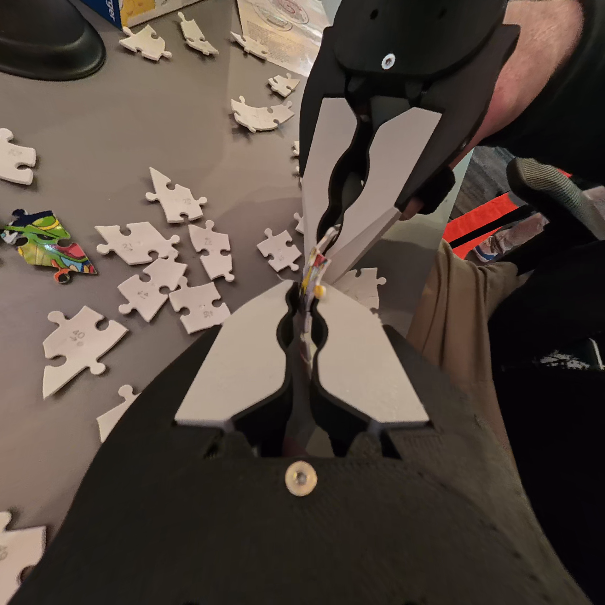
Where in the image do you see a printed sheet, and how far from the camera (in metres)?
(281, 29), 0.308 metres

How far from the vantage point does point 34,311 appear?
4.75 inches

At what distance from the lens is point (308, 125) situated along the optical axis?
0.14 m

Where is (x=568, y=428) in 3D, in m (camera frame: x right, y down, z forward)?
(0.202, 0.096, 0.193)

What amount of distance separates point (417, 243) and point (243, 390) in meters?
0.27

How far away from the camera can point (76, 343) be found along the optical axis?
12.2 centimetres

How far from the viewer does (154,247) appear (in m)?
0.15

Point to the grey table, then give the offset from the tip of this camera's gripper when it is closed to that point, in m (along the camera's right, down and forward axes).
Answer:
(164,137), offset (-0.102, -0.111, 0.043)

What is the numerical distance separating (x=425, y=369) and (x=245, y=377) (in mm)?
54

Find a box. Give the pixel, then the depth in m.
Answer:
[147,9], 0.213 m

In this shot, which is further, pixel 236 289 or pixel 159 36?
pixel 159 36

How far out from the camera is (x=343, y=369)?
76 mm

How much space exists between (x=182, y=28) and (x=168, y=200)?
19.3cm

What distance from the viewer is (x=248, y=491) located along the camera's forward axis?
0.05 m

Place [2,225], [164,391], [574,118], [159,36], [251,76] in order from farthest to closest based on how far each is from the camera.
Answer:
[251,76] > [159,36] > [574,118] > [2,225] > [164,391]

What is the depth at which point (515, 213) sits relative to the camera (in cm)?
79.9

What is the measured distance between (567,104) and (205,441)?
293 mm

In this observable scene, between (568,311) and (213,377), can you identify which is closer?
(213,377)

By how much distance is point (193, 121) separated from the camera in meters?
0.20

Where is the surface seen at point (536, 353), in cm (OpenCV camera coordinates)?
(21.2, 4.6, 23.0)
